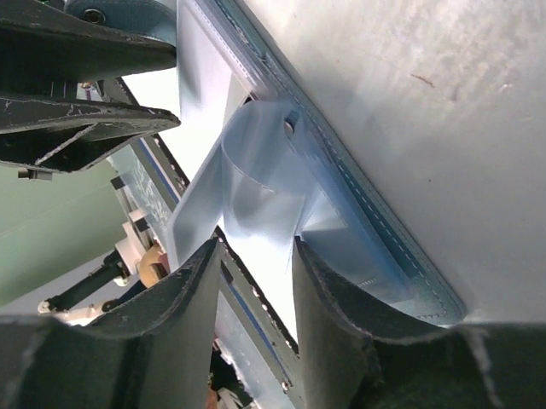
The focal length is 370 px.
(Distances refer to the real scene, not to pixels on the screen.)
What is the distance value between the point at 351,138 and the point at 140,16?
0.129 meters

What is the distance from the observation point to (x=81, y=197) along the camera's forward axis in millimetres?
1677

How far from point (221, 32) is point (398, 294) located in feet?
0.339

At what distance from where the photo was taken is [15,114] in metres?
0.146

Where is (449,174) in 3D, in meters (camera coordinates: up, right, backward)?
(0.007, 0.041, -0.088)

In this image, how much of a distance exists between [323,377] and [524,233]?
0.054m

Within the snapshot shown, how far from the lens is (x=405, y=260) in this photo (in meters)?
0.110

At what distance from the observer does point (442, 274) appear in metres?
0.106

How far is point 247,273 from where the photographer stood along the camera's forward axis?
11.54 inches

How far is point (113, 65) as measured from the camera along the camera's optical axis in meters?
0.178

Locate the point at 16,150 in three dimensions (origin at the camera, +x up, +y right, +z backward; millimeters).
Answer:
(26, -125, -173)

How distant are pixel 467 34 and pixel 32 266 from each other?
2.158m

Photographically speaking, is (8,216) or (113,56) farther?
(8,216)

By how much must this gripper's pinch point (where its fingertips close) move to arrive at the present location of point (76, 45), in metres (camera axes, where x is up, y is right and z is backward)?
(0.088, -0.080, -0.010)

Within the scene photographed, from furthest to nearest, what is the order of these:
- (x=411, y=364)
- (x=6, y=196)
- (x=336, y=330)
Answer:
(x=6, y=196) → (x=336, y=330) → (x=411, y=364)

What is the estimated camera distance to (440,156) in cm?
8.8

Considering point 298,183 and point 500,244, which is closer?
point 500,244

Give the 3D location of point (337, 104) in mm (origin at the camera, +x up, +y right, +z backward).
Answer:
(29, 19, -109)

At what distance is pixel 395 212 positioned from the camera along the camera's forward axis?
4.37 inches

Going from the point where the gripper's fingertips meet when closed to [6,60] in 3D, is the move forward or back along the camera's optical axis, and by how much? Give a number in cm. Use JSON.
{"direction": "forward", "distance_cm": 2.2}

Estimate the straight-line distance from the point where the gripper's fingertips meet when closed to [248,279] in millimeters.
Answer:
156

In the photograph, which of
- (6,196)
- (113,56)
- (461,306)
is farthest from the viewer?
(6,196)

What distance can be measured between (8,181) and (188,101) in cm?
162.9

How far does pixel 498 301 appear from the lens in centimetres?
9.4

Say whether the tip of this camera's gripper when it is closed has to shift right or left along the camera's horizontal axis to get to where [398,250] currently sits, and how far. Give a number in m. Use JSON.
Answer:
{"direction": "right", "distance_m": 0.045}

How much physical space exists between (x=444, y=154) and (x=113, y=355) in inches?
3.10

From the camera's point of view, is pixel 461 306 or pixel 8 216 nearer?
pixel 461 306
